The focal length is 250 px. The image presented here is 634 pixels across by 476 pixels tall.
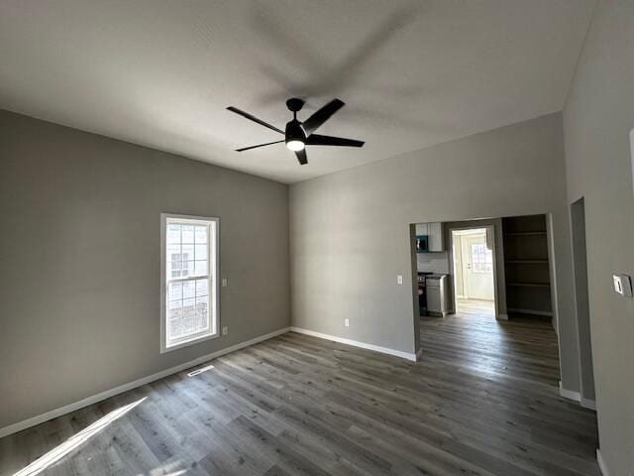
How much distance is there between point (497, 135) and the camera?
3.16m

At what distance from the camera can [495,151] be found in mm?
3176

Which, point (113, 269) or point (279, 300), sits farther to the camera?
point (279, 300)

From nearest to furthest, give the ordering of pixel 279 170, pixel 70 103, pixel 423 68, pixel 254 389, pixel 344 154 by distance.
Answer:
pixel 423 68, pixel 70 103, pixel 254 389, pixel 344 154, pixel 279 170

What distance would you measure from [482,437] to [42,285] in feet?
14.8

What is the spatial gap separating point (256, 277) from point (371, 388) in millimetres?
2743

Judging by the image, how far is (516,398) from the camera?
2738 millimetres

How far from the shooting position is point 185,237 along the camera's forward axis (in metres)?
3.96

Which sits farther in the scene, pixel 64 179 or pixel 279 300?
pixel 279 300

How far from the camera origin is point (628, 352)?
1.26 meters

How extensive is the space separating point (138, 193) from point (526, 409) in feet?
16.8

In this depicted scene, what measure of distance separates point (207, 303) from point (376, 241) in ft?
9.78

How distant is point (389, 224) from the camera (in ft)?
13.3

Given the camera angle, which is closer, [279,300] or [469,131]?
[469,131]

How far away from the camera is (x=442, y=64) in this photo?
2.01 metres

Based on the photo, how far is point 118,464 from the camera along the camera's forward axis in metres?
2.04

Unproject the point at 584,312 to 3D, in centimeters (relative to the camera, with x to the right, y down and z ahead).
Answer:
(273, 76, 257)

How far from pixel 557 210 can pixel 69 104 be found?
16.9 feet

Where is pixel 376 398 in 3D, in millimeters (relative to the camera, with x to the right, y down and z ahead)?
(677, 1808, 2848)

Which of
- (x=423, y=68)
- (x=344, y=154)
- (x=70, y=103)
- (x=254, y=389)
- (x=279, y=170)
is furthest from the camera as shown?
(x=279, y=170)

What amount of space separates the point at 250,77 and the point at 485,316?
22.1ft

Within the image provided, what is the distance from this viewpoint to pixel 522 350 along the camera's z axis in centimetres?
397

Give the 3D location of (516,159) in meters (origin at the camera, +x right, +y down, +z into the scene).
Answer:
(2.40, -0.95, 3.04)
